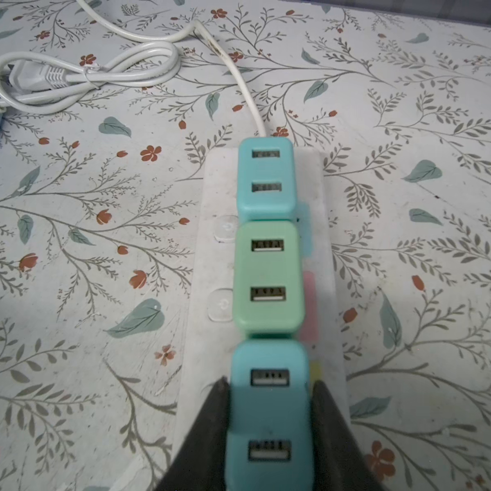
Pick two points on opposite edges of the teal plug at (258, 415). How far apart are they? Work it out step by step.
Physical span ≈ 2.4 cm
Edges: (230, 415), (309, 415)
Apparent span = 309 − 230 = 79 px
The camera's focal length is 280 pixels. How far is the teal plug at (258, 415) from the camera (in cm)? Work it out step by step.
Depth = focal length × physical span / apparent span = 280 × 2.4 / 79 = 8.5 cm
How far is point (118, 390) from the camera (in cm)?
15.3
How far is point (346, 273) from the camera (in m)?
0.181
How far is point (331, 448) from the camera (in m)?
0.068
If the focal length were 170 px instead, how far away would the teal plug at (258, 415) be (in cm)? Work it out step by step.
Depth = focal length × physical span / apparent span = 170 × 2.4 / 79 = 5.2 cm
